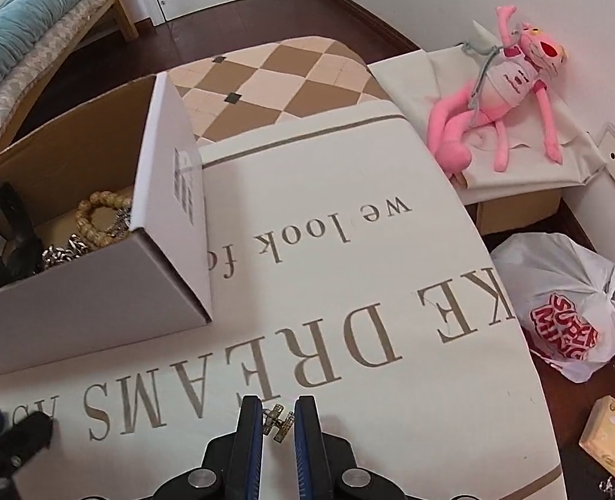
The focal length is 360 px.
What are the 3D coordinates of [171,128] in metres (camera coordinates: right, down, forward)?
(-0.063, -0.060, 0.159)

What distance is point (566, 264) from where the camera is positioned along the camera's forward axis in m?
0.487

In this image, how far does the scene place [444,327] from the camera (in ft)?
0.495

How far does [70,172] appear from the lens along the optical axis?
198mm

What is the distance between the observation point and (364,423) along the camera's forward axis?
0.429ft

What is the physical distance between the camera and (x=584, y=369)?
17.85 inches

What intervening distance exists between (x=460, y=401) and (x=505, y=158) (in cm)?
54.6

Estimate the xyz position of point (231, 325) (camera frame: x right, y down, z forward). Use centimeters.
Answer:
(-3.5, 3.4, 16.1)

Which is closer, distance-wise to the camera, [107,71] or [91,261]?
[91,261]

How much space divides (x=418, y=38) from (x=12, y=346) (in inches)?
50.79

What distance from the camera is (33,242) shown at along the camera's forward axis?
0.195 m

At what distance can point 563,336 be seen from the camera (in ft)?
1.349

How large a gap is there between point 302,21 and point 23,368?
1767 millimetres

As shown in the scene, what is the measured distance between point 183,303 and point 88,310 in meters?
0.041

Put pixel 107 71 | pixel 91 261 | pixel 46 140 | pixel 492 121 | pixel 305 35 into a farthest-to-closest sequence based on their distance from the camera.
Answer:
1. pixel 107 71
2. pixel 305 35
3. pixel 492 121
4. pixel 46 140
5. pixel 91 261

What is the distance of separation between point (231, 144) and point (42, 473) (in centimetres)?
23.1

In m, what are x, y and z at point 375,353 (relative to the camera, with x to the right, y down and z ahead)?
(0.029, 0.043, 0.147)

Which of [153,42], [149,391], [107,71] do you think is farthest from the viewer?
[153,42]

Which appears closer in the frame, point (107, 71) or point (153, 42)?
point (107, 71)

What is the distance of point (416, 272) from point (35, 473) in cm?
22.2

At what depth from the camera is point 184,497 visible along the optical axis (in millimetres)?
58

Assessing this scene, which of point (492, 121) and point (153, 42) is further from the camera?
point (153, 42)

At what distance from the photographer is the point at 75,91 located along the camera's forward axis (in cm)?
144.6
